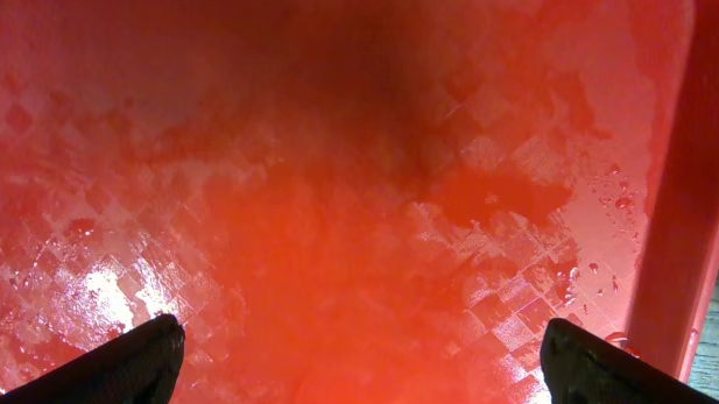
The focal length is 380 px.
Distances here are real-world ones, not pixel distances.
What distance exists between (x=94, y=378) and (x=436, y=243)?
0.378ft

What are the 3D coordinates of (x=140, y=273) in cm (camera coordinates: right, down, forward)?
(-10.6, 3.4, 18.2)

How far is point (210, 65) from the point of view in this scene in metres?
0.152

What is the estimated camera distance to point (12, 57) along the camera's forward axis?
0.559ft

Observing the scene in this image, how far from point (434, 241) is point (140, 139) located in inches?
5.31

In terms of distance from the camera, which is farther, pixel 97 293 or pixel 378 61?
pixel 97 293

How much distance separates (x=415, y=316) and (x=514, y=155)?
76 millimetres

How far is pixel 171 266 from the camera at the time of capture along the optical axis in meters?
0.178

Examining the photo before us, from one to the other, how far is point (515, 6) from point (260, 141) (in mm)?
107

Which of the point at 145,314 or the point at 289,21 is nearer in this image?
the point at 289,21

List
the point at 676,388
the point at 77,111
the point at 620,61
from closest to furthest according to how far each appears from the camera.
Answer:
the point at 676,388
the point at 620,61
the point at 77,111

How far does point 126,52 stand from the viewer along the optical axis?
158 millimetres

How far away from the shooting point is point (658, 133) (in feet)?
0.414

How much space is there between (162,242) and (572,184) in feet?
0.576

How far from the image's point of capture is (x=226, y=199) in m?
0.164

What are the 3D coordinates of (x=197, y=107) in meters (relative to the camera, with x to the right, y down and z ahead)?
(-0.068, -0.040, 0.158)

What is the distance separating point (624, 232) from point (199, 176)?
169 millimetres

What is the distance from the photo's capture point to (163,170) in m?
0.167

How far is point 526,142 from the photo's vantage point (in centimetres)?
13.6

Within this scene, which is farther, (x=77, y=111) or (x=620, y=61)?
(x=77, y=111)

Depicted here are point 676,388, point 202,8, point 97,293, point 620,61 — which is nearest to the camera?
point 676,388

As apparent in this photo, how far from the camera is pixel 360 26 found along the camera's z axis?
0.451 feet

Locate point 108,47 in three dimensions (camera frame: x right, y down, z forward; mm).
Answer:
(-107, -66, 160)
